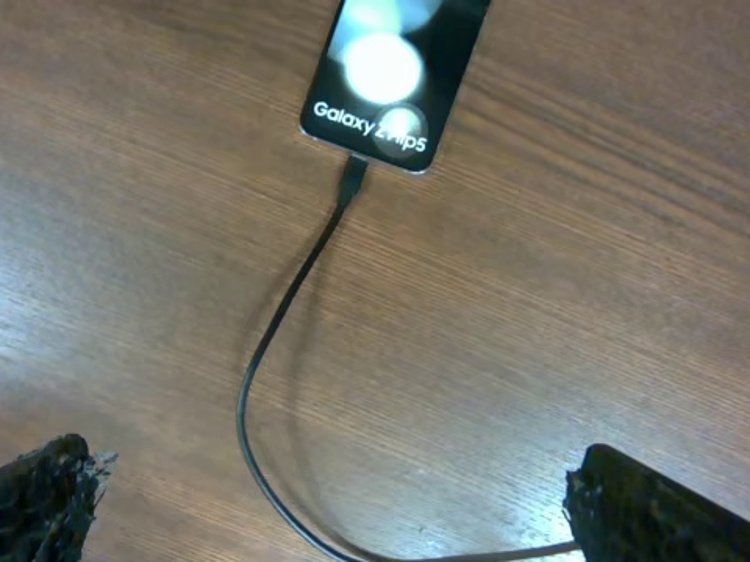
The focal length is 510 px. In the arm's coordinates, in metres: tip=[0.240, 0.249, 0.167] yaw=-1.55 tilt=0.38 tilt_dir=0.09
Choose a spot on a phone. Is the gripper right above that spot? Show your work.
Phone: at (400, 41)
Spot straight below the gripper: (350, 326)
Offset right in the image ≈ 0.026 m
Offset up in the image ≈ 0.147 m
Image right, in the arm's axes = (cos(yaw), sin(yaw)) = (cos(-1.55), sin(-1.55)) = (0.021, -1.000)
Image up, in the arm's axes = (-sin(yaw), cos(yaw)) = (1.000, 0.021)
Move = offset right × image right + offset up × image up = 0.026 × (0.021, -1.000) + 0.147 × (1.000, 0.021) = (0.148, -0.023) m
New position = tip + move = (0.240, 0.249) + (0.148, -0.023) = (0.388, 0.226) m
Distance to move = √(0.148² + (-0.023)²) = 0.150 m
Lined up (within 0.02 m)? 0.150 ≥ 0.02, so no
